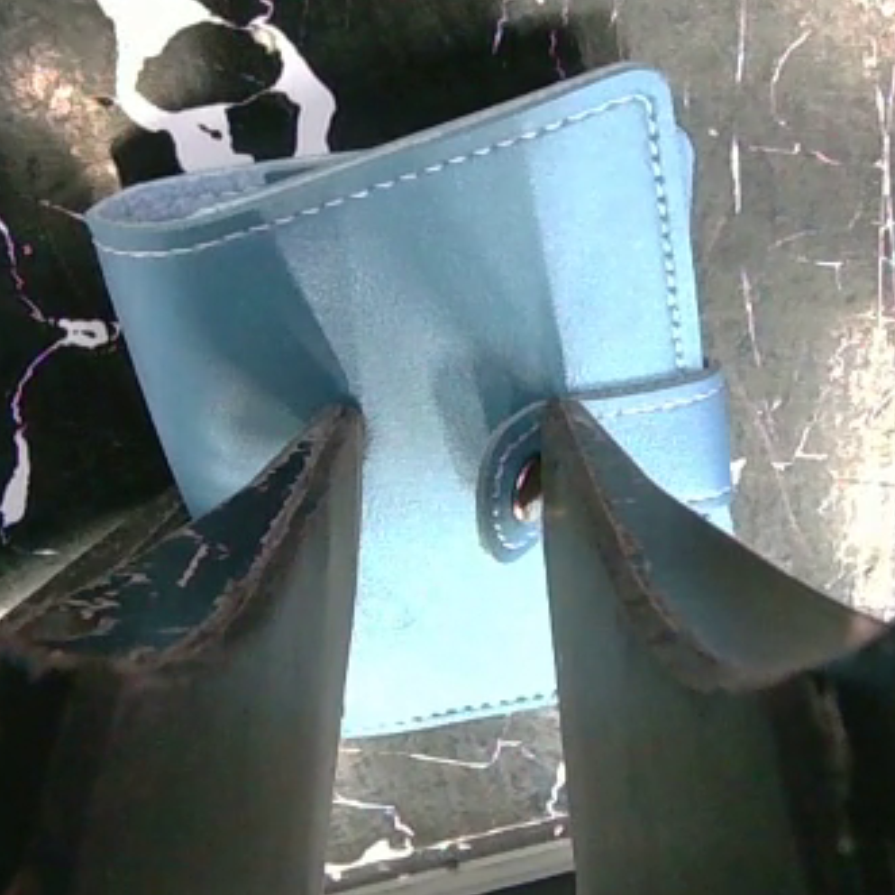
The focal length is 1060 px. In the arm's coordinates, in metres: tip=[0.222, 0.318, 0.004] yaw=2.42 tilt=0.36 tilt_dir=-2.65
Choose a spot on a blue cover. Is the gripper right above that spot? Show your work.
Blue cover: at (482, 269)
Going straight down, the gripper lands at: (447, 433)
Error right in the picture ≈ 0.005 m
Error up in the picture ≈ 0.027 m
Picture right, in the arm's axes = (cos(yaw), sin(yaw)) = (cos(2.42), sin(2.42)) = (-0.751, 0.661)
Picture up, in the arm's axes = (-sin(yaw), cos(yaw)) = (-0.661, -0.751)
Move = error right × picture right + error up × picture up = 0.005 × (-0.751, 0.661) + 0.027 × (-0.661, -0.751) = (-0.022, -0.017) m
Target = tip + move = (0.222, 0.318) + (-0.022, -0.017) = (0.200, 0.301) m
Distance to move = √((-0.022)² + (-0.017)²) = 0.028 m
Lined up (within 0.02 m)? 0.028 ≥ 0.02, so no
